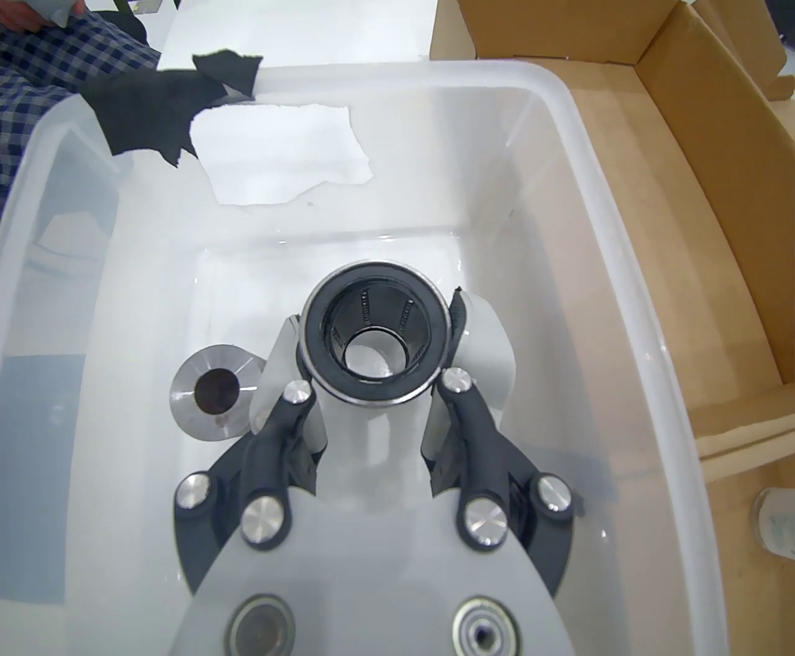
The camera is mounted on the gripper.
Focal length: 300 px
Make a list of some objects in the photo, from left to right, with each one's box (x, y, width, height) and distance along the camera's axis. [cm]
- white plastic container: [0, 62, 728, 594], 15.0 cm
- black tape: [80, 50, 182, 116], 10.4 cm
- silver metal ring: [170, 344, 95, 97], 11.9 cm
- white paper piece: [190, 104, 183, 101], 12.7 cm

